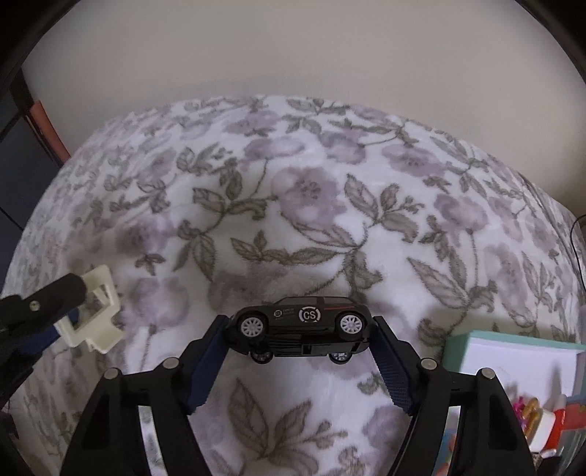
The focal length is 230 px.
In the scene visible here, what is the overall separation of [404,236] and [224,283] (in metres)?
0.147

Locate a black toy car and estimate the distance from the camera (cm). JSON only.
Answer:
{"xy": [300, 326], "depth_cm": 9.7}

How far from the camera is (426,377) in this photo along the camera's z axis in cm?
6.3

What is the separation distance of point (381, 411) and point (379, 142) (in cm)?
26.2

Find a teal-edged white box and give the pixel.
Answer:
(513, 359)

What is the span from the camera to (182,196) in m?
0.204

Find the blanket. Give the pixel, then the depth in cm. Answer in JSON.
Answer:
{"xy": [311, 205], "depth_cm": 18.7}

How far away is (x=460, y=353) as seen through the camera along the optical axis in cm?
10.3

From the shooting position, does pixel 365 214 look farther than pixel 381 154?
No

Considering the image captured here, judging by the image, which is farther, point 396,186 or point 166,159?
point 166,159

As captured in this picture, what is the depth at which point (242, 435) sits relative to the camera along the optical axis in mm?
113

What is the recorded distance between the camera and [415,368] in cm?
7.0

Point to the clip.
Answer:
(95,311)

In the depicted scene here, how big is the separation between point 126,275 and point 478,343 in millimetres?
305

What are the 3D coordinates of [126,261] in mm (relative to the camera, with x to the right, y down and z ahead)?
(-167, 4, 174)

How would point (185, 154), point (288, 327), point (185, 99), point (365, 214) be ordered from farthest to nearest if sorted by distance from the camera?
point (185, 99)
point (185, 154)
point (365, 214)
point (288, 327)

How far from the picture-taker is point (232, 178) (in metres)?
0.208

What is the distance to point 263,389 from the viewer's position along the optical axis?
12.8cm

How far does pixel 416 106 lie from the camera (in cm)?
24.0

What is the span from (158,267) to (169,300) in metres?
0.035

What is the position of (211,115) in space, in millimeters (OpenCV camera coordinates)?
(-134, -222, 281)
